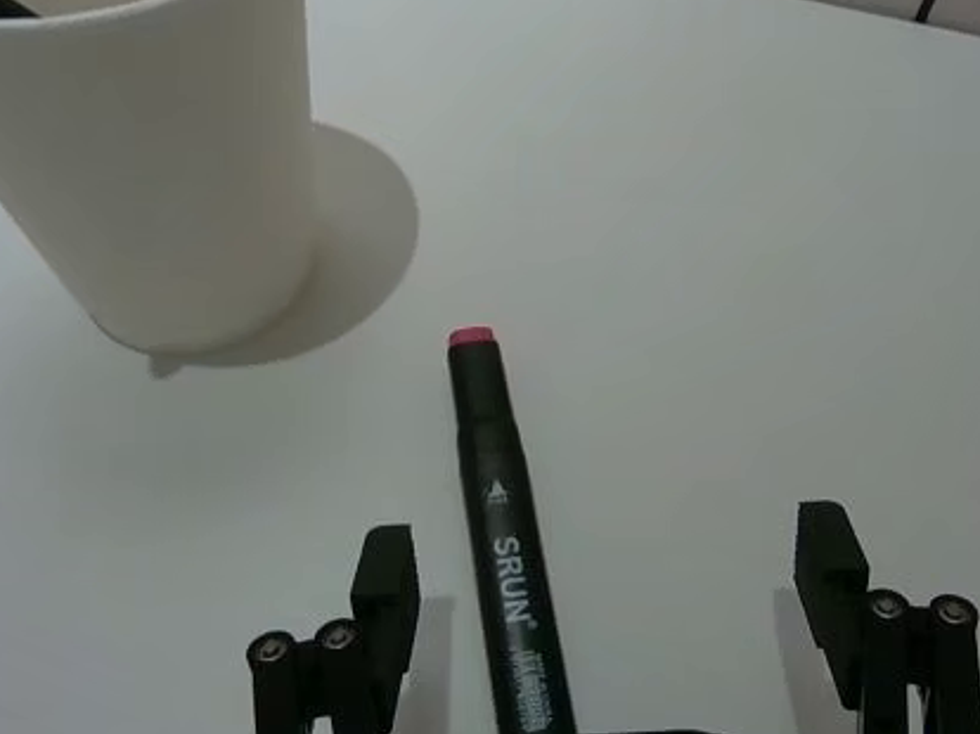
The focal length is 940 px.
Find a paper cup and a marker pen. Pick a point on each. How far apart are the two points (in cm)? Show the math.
Paper cup: at (143, 129), depth ≈ 17.2 cm
Marker pen: at (500, 581), depth ≈ 20.0 cm
Offset across the image ≈ 11.3 cm
Depth offset = 20.0 − 17.2 = 2.8 cm
Distance = √(offset across the image² + depth offset²) = √(11.3² + 2.8²) = 11.6 cm
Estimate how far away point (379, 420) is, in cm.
24.0
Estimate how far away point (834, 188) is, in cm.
30.2
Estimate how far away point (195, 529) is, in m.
0.221
